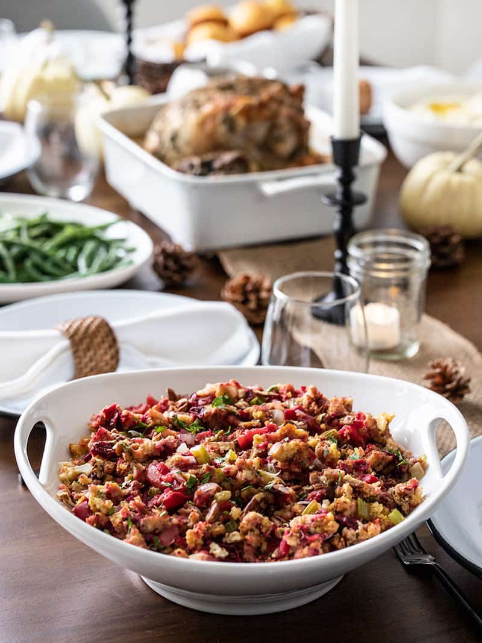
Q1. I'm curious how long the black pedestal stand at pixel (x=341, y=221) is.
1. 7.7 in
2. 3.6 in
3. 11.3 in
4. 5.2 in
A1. 1

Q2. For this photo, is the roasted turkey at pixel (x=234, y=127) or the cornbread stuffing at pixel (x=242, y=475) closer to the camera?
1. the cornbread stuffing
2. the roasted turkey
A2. 1

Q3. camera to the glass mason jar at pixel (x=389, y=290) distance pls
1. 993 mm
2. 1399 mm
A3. 2

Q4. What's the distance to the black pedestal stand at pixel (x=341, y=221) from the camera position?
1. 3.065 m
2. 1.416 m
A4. 2

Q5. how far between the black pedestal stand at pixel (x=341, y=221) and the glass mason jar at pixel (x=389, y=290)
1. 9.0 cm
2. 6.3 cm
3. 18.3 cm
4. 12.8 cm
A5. 1

